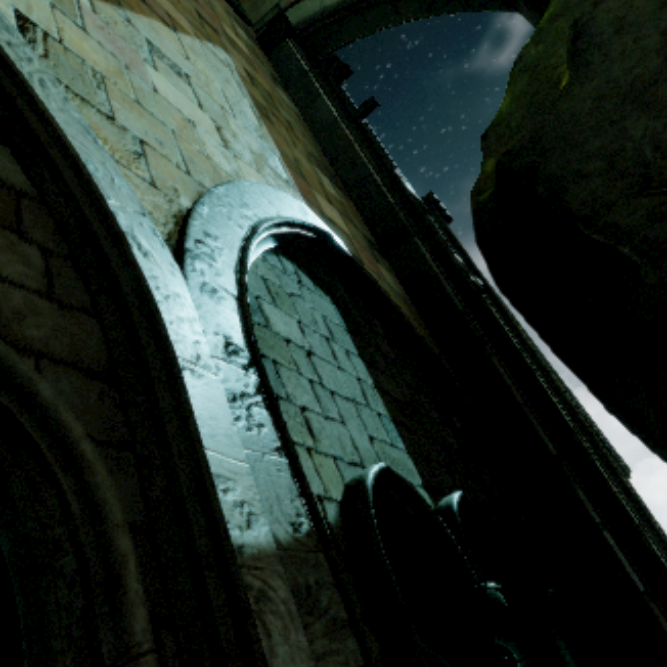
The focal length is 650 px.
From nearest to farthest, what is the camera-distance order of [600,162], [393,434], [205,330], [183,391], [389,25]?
1. [183,391]
2. [205,330]
3. [393,434]
4. [600,162]
5. [389,25]

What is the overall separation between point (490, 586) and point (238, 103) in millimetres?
4287

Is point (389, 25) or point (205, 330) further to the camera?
point (389, 25)

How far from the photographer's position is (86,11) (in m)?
3.59

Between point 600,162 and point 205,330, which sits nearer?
point 205,330

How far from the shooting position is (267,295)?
11.3 ft

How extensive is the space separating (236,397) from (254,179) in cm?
261

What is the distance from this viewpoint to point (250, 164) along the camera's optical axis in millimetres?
4611

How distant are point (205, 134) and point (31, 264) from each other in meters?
2.48

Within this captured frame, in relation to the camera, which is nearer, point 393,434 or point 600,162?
point 393,434

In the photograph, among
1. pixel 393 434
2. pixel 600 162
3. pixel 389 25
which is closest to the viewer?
pixel 393 434

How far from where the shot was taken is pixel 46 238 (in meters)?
2.01

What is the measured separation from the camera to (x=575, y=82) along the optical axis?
4.75 meters

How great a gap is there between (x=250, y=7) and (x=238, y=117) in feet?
19.1

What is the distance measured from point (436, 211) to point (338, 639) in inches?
474

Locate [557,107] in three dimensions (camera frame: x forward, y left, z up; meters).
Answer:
(4.73, -1.53, 1.57)

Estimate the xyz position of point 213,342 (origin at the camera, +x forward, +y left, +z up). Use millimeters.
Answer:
(2304, 436, -34)

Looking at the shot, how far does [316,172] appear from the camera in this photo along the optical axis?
6691mm

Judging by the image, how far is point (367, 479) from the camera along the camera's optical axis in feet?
8.98

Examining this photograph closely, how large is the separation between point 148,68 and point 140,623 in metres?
3.53

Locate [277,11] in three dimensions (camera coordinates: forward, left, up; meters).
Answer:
(9.61, 0.87, 4.76)

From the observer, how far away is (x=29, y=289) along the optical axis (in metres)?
1.80

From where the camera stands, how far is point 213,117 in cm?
454
